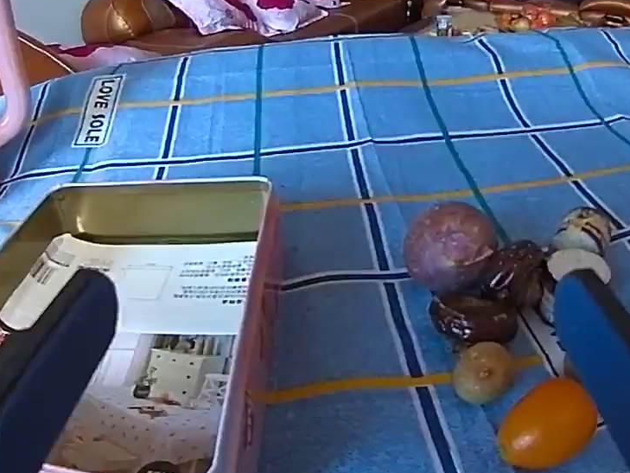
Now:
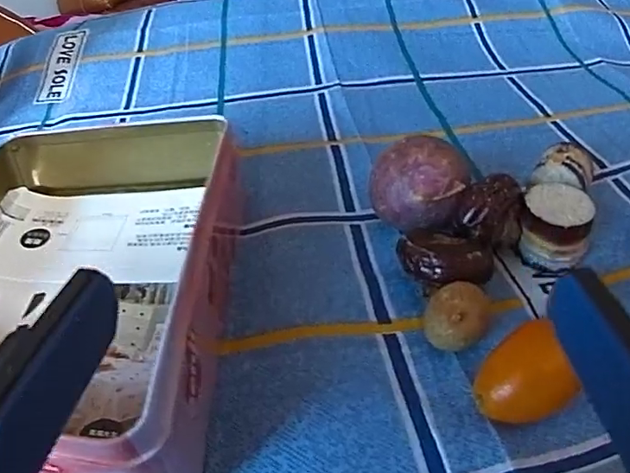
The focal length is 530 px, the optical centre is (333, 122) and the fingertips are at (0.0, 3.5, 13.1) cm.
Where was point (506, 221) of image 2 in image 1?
[530, 284]
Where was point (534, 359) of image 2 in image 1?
[552, 411]
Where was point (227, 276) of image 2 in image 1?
[272, 331]
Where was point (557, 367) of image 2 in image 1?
[572, 418]
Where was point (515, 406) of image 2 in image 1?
[534, 454]
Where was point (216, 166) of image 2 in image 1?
[263, 229]
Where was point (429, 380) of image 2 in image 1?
[458, 430]
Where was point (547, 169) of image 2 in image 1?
[568, 233]
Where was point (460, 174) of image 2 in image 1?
[488, 239]
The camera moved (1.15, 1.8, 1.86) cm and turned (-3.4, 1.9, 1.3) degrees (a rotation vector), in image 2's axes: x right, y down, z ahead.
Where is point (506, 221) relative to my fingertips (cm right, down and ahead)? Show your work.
Same point in image 1: (530, 284)
Lens distortion: too large to triangulate
Depth ≈ 22.3 cm
Right of the camera ≈ 7.7 cm
Down from the camera ≈ 4.4 cm
Offset = (right, down, depth) - fingertips = (7.7, 4.4, 22.3) - (0.0, 3.5, 13.1) = (7.7, 0.9, 9.2) cm
Between the fingers? no
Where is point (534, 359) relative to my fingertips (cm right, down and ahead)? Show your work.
Same point in image 1: (552, 411)
Lens distortion: too large to triangulate
Depth ≈ 14.5 cm
Right of the camera ≈ 6.3 cm
Down from the camera ≈ 7.4 cm
Offset = (right, down, depth) - fingertips = (6.3, 7.4, 14.5) - (0.0, 3.5, 13.1) = (6.3, 3.9, 1.4) cm
Between the fingers? no
